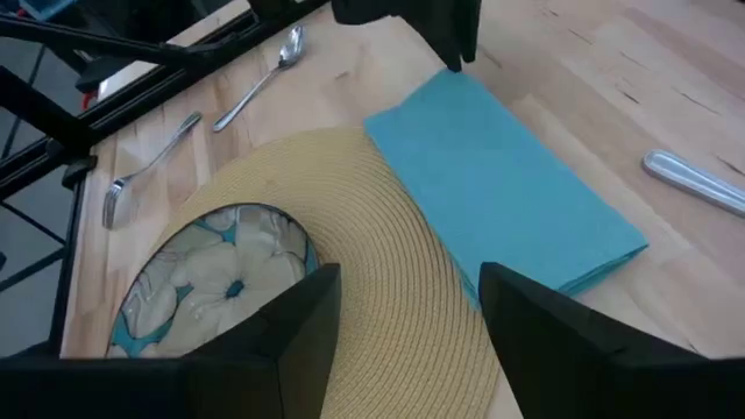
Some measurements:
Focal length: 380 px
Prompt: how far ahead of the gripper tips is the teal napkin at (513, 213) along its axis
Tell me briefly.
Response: Roughly 0.16 m.

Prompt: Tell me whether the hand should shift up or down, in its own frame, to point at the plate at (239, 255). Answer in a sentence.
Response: In gripper coordinates, pointing straight at the plate at (239, 255) requires the gripper to move down.

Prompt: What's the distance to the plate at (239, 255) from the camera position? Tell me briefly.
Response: Maybe 0.35 m.

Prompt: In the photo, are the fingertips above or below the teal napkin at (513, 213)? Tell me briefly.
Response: The fingertips appear below the teal napkin at (513, 213) in the photo.

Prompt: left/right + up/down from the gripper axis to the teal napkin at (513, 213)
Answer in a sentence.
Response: It's 0.09 m right and 0.04 m down in the gripper's frame.

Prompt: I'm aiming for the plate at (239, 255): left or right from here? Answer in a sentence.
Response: I'm going with left.

